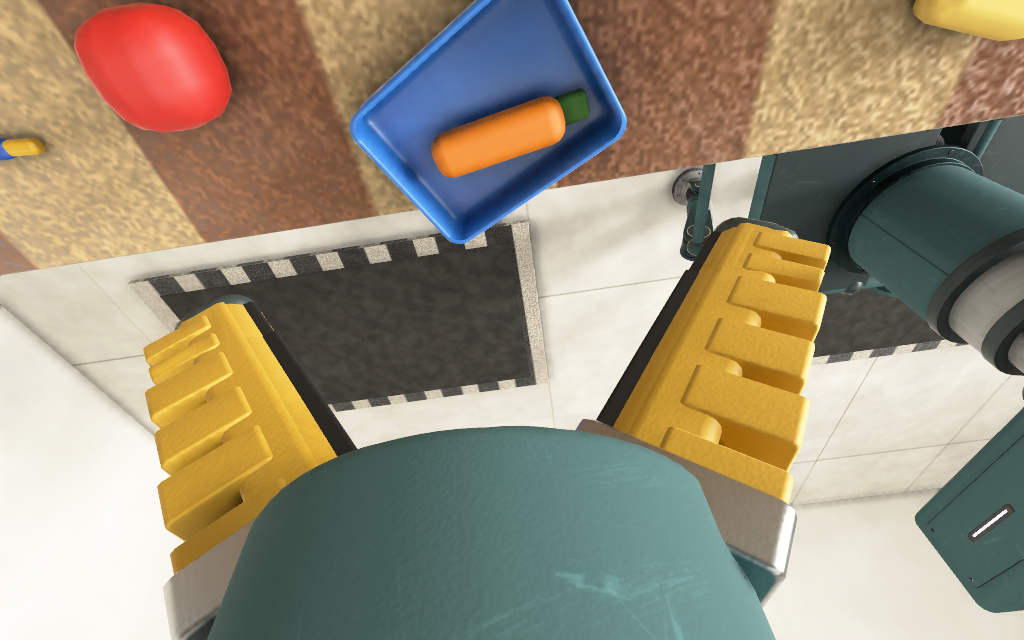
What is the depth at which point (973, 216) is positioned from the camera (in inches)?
19.30

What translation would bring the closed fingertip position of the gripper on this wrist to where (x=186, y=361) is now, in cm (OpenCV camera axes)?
(-6.1, 1.3, -2.8)

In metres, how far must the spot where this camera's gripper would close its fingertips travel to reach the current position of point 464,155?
0.146

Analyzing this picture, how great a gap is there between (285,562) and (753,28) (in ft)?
0.968

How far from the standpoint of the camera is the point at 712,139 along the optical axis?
0.866 feet

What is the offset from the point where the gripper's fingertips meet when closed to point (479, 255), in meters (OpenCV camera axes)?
(-0.081, -0.171, 1.067)

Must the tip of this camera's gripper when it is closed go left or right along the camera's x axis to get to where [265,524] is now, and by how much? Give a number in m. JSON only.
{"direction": "left", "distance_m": 0.021}

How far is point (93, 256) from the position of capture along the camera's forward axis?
29.1 cm

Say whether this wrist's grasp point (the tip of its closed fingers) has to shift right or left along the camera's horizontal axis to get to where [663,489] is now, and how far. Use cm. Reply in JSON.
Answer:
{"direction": "right", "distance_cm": 2.3}

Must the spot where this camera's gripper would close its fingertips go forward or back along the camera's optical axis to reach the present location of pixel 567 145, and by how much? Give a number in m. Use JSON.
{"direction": "forward", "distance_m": 0.138}

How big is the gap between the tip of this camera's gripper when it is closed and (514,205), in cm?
14.8

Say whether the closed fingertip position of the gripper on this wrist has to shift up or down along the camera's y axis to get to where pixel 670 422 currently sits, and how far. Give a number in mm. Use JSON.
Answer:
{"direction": "down", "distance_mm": 19}

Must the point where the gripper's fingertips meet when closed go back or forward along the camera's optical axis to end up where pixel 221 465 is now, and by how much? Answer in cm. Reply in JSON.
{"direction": "back", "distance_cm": 5.0}

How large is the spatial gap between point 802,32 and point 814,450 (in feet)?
7.450

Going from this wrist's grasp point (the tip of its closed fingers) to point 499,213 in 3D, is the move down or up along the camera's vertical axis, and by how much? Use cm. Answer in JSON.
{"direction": "up", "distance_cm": 5.9}

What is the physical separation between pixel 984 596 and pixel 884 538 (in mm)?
2374

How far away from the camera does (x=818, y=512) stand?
2.297m

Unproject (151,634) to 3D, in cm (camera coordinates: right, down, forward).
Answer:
(-126.2, 110.1, 152.7)

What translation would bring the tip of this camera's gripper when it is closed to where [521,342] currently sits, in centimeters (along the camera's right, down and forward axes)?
(3.8, 7.7, 128.8)

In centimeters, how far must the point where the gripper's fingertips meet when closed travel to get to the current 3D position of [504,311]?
120.1
